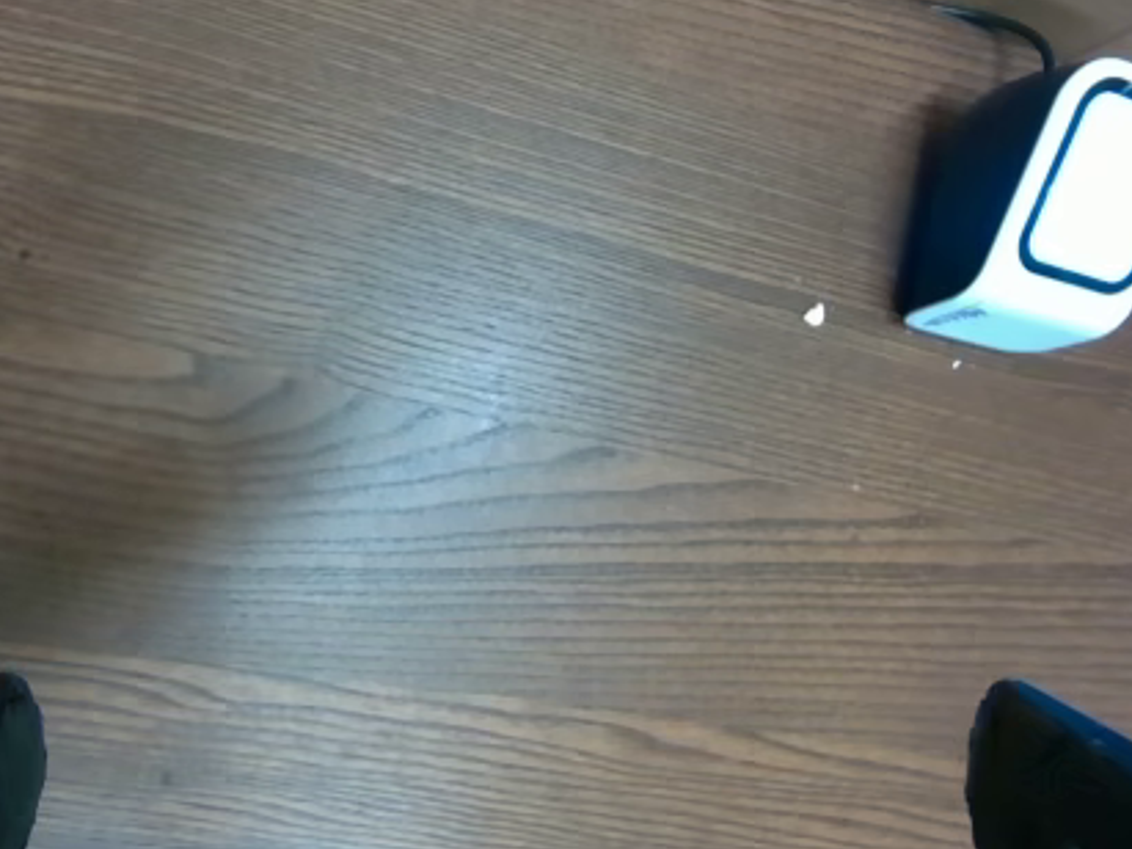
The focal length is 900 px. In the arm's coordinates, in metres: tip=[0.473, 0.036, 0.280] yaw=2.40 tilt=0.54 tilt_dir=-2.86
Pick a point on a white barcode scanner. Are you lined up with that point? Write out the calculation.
White barcode scanner: at (1070, 164)
Where the gripper would land: (282, 493)
Error right in the picture ≈ 0.322 m
Error up in the picture ≈ 0.143 m
Picture right, in the arm's axes = (cos(yaw), sin(yaw)) = (cos(2.40), sin(2.40)) = (-0.737, 0.675)
Picture up, in the arm's axes = (-sin(yaw), cos(yaw)) = (-0.675, -0.737)
Move = error right × picture right + error up × picture up = 0.322 × (-0.737, 0.675) + 0.143 × (-0.675, -0.737) = (-0.334, 0.112) m
New position = tip + move = (0.473, 0.036) + (-0.334, 0.112) = (0.139, 0.148) m
Length of the move = √((-0.334)² + 0.112²) = 0.352 m
Lined up (within 0.02 m)? 0.352 ≥ 0.02, so no
